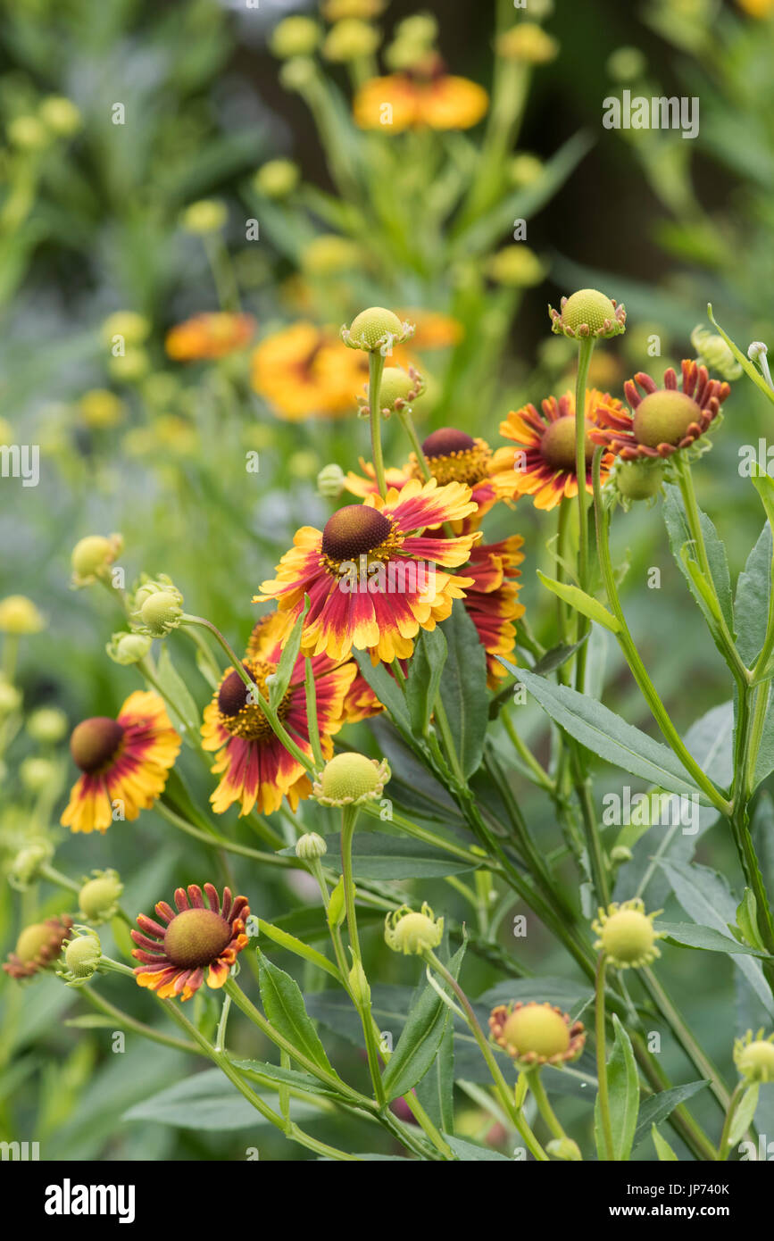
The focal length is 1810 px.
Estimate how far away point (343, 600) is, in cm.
40.5
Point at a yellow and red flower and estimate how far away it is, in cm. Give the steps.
Pixel: (375, 571)
Endpoints: (288, 623), (474, 506)
Size in the image = sqrt((474 - 288)**2 + (623 - 506)**2) = 220 px
Physical size ~ 4.9 cm
Distance = focal length * physical size / size in the image = 1810 * 4.9 / 220 = 40.3 cm
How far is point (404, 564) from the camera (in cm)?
40.6
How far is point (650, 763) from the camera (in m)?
0.401
